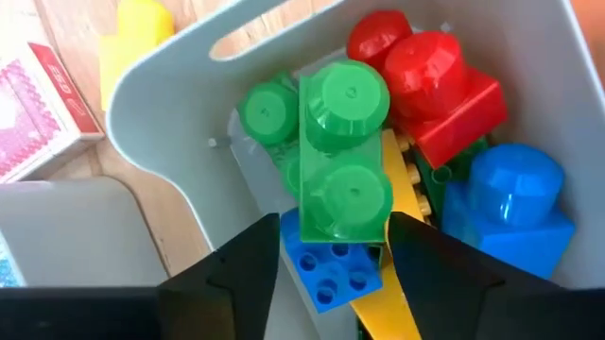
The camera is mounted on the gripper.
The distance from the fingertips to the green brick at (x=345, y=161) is 3 cm.
